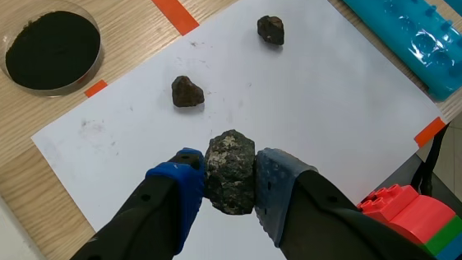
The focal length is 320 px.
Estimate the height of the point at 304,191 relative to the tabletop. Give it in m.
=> 0.154 m
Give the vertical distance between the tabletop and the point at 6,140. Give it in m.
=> 0.000 m
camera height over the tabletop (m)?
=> 0.257 m
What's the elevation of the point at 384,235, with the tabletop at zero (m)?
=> 0.175 m
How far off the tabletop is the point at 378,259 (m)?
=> 0.181 m
